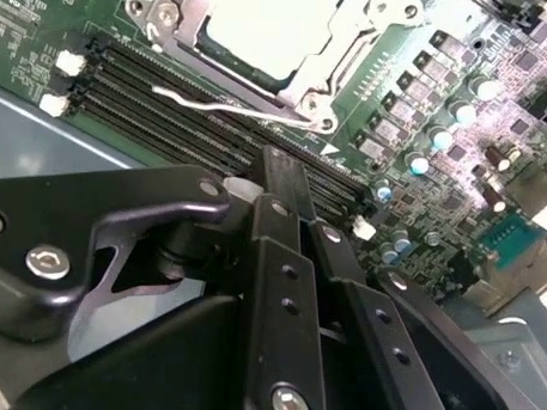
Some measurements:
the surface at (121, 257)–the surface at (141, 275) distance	1 cm
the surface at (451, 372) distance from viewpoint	10 cm
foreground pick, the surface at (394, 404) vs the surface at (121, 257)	The surface at (394, 404)
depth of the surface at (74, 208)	8 cm
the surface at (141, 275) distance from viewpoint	10 cm
